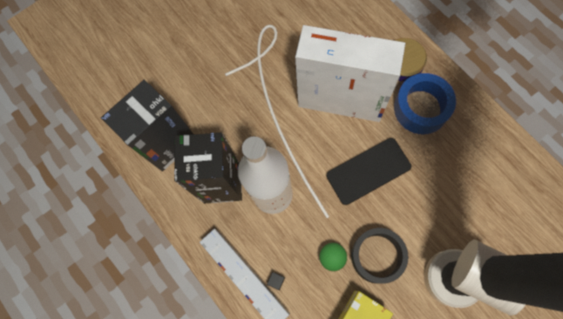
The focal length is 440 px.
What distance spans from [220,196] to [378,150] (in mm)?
314

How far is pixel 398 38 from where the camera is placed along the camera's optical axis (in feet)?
2.91

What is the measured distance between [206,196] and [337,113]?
306 millimetres

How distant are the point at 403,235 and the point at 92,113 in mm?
664

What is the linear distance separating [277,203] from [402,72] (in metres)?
0.37

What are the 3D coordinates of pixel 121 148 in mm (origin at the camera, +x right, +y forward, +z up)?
(-318, 894, 22)

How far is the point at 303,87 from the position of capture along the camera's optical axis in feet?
2.62

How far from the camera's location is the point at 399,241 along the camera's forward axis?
764 millimetres

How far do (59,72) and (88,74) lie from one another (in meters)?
0.06

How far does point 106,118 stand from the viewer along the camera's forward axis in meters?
0.72

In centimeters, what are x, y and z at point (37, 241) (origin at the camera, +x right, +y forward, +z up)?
(-79.2, 146.8, -26.7)

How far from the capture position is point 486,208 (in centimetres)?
81.7

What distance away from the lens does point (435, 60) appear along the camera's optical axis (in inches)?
35.63

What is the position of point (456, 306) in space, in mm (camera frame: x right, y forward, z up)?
(299, 743, -251)

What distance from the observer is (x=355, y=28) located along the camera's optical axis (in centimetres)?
93.6

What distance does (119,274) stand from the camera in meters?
1.42

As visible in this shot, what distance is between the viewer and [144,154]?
0.77 metres
